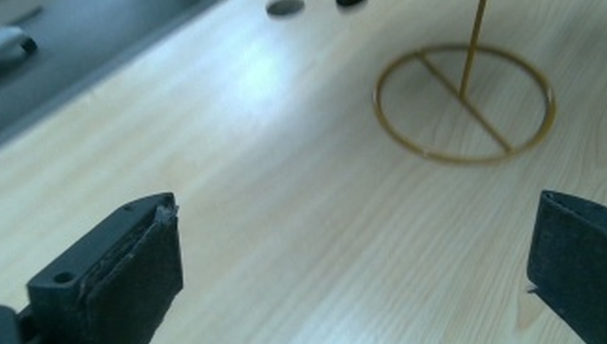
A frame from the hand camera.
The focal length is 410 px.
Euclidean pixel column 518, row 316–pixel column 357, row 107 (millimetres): 235
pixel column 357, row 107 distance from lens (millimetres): 410
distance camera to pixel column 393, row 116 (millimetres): 396
